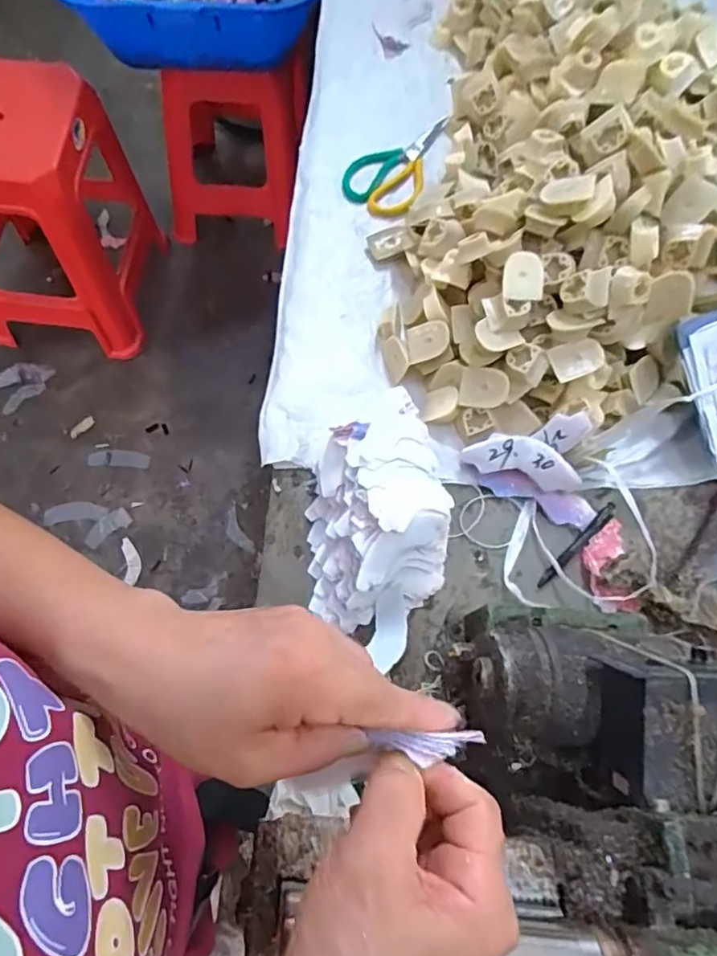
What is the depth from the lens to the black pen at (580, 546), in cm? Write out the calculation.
Edges: (614, 505), (537, 588)
Actual size across the view ≈ 12.3 cm
Apparent size = √((614 - 537)² + (588 - 505)²) = 113 px
Focal length ≈ 570 px
Depth = focal length × actual size / apparent size = 570 × 12.3 / 113 = 62.0 cm
